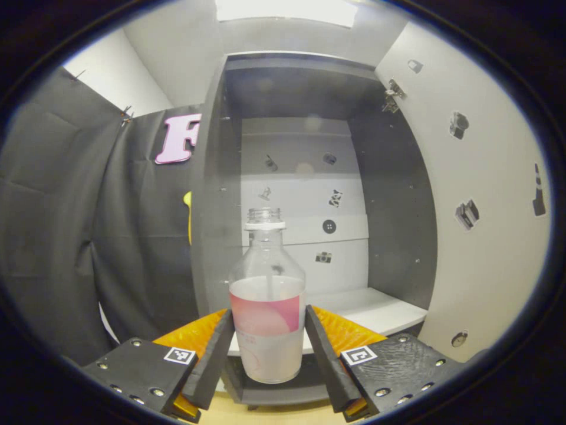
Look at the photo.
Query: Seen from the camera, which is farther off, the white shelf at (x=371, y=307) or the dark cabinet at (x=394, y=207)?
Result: the dark cabinet
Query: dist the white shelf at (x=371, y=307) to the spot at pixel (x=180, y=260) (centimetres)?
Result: about 70.1 cm
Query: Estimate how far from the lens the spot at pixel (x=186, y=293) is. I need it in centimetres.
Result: about 64.3 cm
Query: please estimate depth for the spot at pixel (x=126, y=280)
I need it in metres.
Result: about 0.594 m
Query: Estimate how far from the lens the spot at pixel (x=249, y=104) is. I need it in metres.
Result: about 0.492 m
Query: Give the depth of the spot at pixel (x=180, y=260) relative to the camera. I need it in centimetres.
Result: about 66.8 cm
